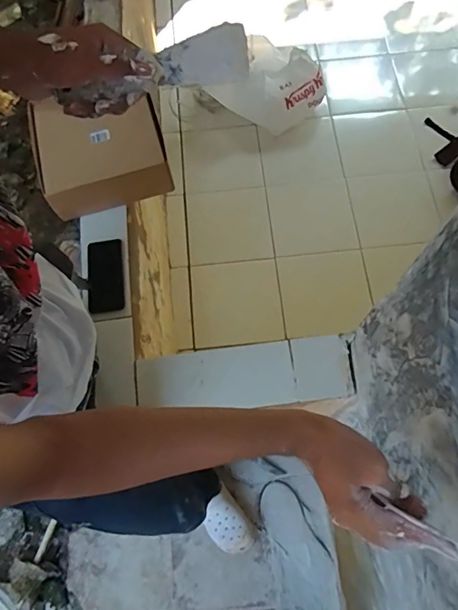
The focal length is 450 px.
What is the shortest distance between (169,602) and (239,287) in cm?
96.2

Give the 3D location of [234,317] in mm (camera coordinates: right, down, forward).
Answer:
(20, 41, 1522)

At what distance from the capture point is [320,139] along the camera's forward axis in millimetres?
1749

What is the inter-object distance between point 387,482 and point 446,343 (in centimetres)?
17.2

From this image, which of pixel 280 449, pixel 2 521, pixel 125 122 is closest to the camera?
pixel 280 449

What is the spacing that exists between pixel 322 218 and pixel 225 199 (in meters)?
0.369

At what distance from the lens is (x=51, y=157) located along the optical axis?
3.169 ft

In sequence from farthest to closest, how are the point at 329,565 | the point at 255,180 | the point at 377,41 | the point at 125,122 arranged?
the point at 377,41 → the point at 255,180 → the point at 329,565 → the point at 125,122

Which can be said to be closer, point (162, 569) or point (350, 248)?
point (162, 569)

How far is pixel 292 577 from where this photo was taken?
4.089 ft

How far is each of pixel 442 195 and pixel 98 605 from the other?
67.76 inches

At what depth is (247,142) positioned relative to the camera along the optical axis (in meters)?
1.768

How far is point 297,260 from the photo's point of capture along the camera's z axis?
1.597 m

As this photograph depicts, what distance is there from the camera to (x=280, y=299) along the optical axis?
1.547m

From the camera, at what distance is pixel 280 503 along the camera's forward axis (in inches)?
51.75

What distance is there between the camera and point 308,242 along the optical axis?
5.321 ft

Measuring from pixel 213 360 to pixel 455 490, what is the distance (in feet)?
1.548

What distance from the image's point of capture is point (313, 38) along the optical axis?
2.110 m

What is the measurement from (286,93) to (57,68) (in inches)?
58.32

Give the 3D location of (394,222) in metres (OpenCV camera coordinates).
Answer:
(0.589, -0.294, 1.609)

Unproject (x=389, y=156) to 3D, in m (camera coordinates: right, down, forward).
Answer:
(0.640, -0.594, 1.802)

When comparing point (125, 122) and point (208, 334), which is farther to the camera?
point (208, 334)

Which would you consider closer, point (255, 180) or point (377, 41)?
point (255, 180)
